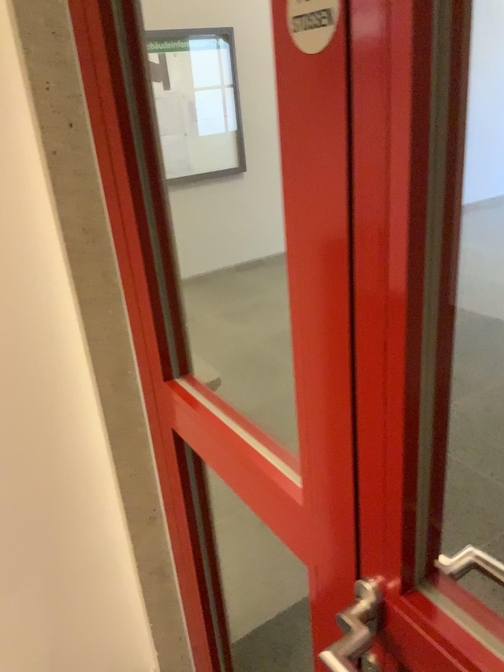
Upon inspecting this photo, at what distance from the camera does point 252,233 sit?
1330 mm

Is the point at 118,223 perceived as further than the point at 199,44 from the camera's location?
No

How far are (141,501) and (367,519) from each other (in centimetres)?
81

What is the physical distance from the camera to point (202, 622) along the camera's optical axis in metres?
1.25

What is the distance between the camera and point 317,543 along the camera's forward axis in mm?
652

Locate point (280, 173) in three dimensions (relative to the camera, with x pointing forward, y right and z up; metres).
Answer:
(0.49, 0.03, 0.14)

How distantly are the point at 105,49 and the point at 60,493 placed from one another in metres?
0.93

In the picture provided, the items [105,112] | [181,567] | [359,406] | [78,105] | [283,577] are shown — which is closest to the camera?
[359,406]

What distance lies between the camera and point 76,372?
1.20 meters

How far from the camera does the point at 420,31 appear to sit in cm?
36

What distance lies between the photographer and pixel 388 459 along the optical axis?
493 mm

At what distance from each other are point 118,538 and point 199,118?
3.30 feet

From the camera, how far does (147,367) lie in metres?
1.04

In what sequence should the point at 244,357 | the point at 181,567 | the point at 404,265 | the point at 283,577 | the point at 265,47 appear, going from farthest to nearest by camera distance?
the point at 283,577
the point at 244,357
the point at 181,567
the point at 265,47
the point at 404,265

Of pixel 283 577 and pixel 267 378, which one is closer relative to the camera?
pixel 267 378

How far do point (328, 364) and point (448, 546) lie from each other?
6.37 ft

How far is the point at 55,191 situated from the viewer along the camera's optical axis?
0.97 meters

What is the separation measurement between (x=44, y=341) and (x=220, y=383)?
1.50 ft

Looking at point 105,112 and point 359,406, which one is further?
point 105,112

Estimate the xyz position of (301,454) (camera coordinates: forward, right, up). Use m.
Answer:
(0.62, 0.06, -0.14)

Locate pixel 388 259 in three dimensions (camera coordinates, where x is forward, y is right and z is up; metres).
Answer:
(0.43, 0.11, 0.05)

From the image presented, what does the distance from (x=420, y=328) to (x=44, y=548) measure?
1143 mm

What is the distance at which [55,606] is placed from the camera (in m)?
1.35
